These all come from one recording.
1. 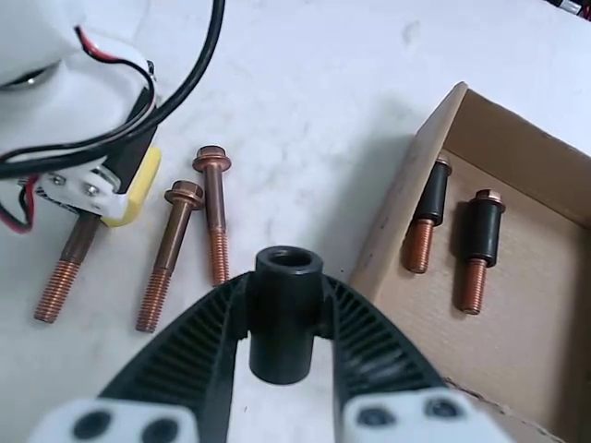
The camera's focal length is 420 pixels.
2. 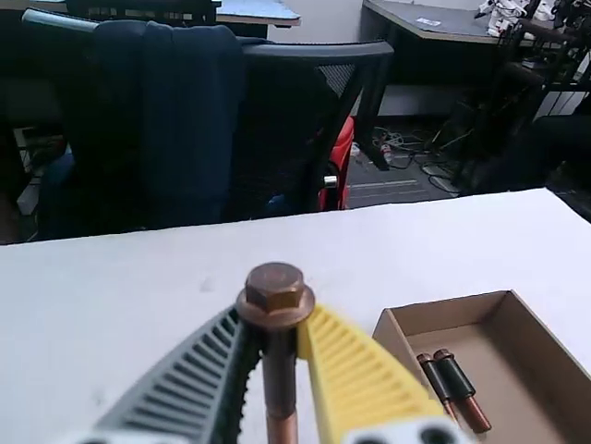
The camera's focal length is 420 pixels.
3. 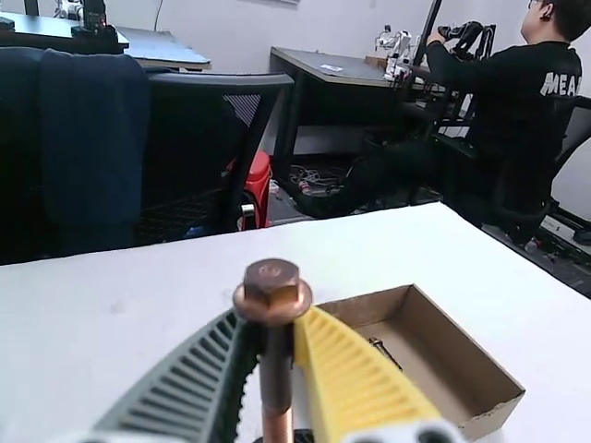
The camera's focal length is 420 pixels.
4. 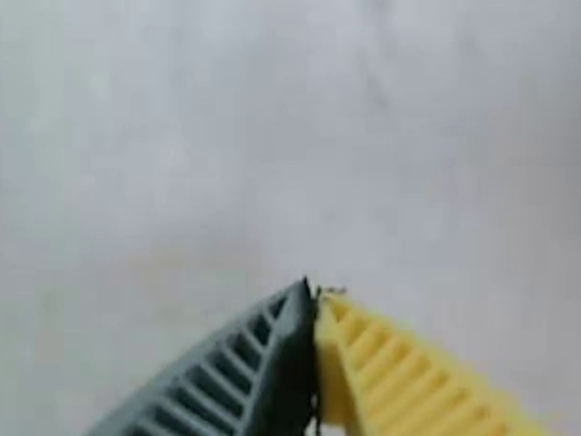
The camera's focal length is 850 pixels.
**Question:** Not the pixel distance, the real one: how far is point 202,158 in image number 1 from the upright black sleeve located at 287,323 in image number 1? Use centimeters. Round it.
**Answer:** 13

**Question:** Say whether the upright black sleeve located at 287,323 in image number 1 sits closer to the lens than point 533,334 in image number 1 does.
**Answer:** Yep.

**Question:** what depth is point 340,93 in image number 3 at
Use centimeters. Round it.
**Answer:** 272

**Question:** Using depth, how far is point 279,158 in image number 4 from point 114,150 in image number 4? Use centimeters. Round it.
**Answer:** 4

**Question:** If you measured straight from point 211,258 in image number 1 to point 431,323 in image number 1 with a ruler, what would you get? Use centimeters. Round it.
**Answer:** 12

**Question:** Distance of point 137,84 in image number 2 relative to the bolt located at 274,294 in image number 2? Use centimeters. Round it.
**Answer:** 50

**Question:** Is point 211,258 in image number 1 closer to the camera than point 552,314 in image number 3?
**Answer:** Yep.

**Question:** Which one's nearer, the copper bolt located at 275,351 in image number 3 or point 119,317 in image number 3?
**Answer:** copper bolt located at 275,351 in image number 3

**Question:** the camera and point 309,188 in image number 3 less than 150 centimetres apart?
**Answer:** Nope.

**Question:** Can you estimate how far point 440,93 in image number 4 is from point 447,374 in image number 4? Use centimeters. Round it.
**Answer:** 8

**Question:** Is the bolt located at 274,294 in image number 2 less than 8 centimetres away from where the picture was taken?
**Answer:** Nope.

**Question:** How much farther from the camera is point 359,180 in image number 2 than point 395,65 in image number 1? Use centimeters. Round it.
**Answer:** 191

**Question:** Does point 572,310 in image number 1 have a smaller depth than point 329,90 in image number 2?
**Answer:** Yep.

